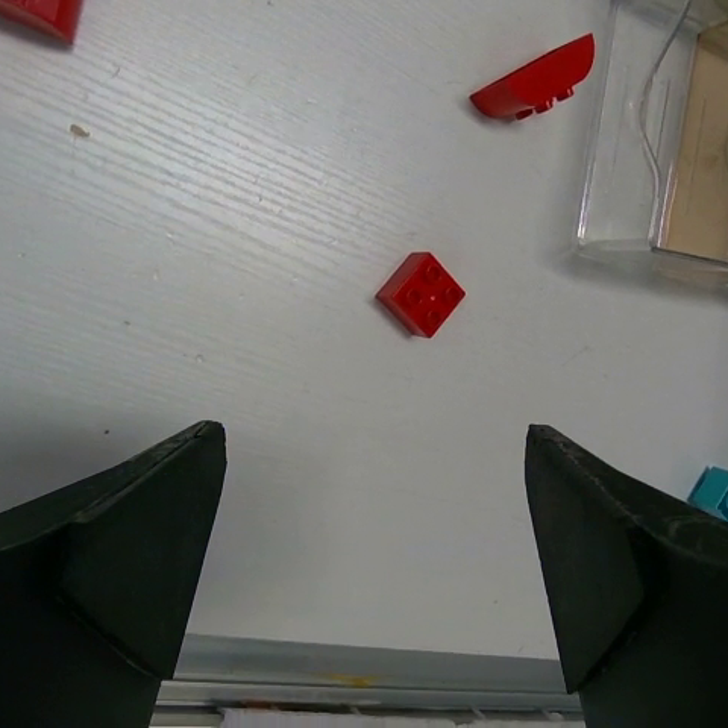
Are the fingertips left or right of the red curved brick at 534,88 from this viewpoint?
left
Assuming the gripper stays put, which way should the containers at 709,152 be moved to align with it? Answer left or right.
left
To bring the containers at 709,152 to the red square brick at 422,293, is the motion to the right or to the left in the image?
left
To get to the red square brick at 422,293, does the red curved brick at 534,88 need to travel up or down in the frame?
down
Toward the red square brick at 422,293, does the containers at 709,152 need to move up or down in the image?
down
